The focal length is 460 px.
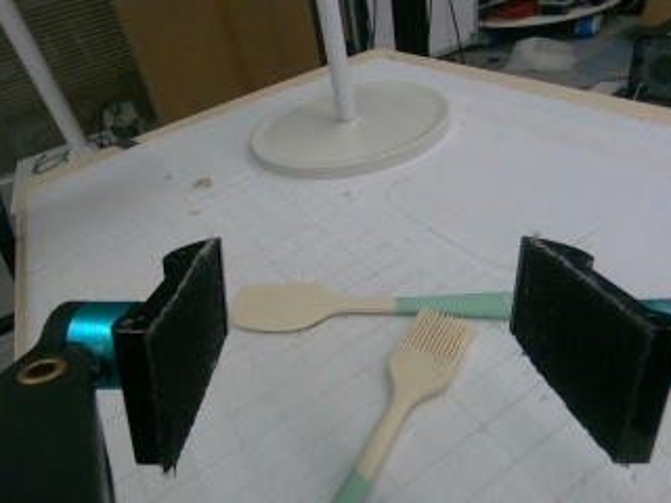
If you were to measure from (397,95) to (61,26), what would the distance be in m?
2.183

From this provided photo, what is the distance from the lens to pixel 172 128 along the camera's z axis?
0.590 m

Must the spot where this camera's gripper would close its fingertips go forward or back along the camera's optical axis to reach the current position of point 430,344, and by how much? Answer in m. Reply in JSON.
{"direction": "forward", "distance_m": 0.121}

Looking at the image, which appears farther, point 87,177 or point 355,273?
point 87,177

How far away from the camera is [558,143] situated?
38.5 cm

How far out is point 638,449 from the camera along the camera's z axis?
7.1 cm

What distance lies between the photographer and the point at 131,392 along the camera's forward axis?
0.236 feet

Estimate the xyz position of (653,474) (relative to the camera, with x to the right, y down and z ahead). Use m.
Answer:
(0.121, 0.086, 0.177)

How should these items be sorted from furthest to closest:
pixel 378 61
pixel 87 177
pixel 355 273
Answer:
pixel 378 61 > pixel 87 177 > pixel 355 273

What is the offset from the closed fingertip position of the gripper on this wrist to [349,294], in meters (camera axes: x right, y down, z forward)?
(0.003, 0.021, 0.172)

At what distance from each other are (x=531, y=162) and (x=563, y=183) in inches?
1.51

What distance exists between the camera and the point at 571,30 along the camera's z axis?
2.471m

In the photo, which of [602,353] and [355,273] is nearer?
[602,353]

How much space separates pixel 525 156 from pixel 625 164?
0.233ft

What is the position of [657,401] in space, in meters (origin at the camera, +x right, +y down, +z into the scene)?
(0.047, 0.022, 0.068)

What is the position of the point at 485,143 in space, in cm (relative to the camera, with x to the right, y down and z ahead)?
(13.3, -9.6, 40.8)

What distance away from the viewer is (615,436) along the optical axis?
2.86 inches

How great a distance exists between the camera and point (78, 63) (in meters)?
2.123

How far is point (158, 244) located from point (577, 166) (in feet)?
1.105

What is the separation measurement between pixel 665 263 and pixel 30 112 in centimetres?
279.7

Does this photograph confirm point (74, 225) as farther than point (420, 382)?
Yes

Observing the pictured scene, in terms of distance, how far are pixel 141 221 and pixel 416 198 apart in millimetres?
245

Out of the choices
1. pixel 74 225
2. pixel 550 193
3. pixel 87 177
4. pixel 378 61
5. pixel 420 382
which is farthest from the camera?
pixel 378 61

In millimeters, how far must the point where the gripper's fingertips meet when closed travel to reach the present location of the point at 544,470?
134

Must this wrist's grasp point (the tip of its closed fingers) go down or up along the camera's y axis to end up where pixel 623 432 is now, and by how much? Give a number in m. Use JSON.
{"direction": "down", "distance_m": 0.022}

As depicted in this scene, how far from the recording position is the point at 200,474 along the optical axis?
20.7cm

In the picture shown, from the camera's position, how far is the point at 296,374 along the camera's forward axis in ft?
0.798
